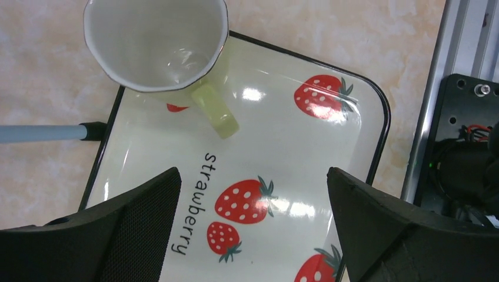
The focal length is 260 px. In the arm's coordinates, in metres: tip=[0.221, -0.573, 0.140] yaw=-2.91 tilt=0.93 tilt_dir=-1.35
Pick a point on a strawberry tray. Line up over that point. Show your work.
Strawberry tray: at (253, 234)
Going straight down, the gripper lands at: (251, 166)
Error right in the picture: about 0.003 m
Error up in the picture: about -0.071 m
Picture right, in the arm's axes = (cos(yaw), sin(yaw)) = (cos(-2.91), sin(-2.91)) = (-0.973, -0.230)
Picture up, in the arm's axes = (-sin(yaw), cos(yaw)) = (0.230, -0.973)
Move = error right * picture right + error up * picture up = 0.003 * (-0.973, -0.230) + (-0.071) * (0.230, -0.973) = (-0.019, 0.068) m
Target = tip + move = (0.221, -0.573) + (-0.019, 0.068) = (0.202, -0.505) m
Length of the move = sqrt((-0.019)^2 + 0.068^2) = 0.071 m
Already lined up (within 0.02 m)? 0.071 >= 0.02, so no
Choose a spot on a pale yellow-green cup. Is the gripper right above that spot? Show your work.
Pale yellow-green cup: at (172, 64)
Going straight down, the gripper lands at: (251, 166)
Error right in the picture: about -0.081 m
Error up in the picture: about 0.103 m
Picture right, in the arm's axes = (cos(yaw), sin(yaw)) = (cos(-2.91), sin(-2.91)) = (-0.973, -0.230)
Picture up, in the arm's axes = (-sin(yaw), cos(yaw)) = (0.230, -0.973)
Move = error right * picture right + error up * picture up = -0.081 * (-0.973, -0.230) + 0.103 * (0.230, -0.973) = (0.103, -0.082) m
Target = tip + move = (0.221, -0.573) + (0.103, -0.082) = (0.324, -0.655) m
Length of the move = sqrt(0.103^2 + (-0.082)^2) = 0.132 m
Lined up (within 0.02 m)? 0.132 >= 0.02, so no
